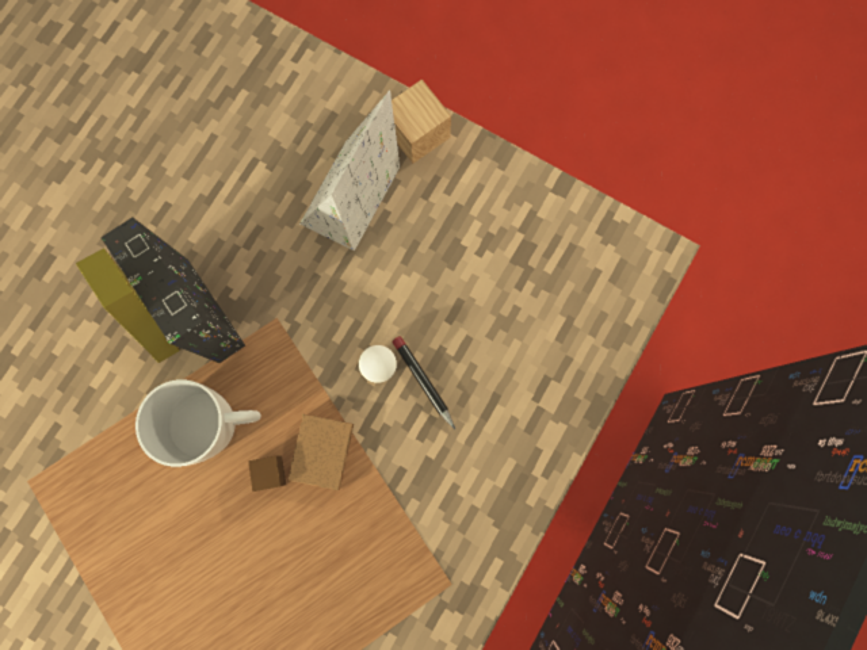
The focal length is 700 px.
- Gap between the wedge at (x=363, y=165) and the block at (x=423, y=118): 0.6 inches
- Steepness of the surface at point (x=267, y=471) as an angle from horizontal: 0 degrees
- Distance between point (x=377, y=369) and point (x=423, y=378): 2.2 inches
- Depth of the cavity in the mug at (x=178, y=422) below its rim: 2.6 inches
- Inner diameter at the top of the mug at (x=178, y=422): 3.1 inches
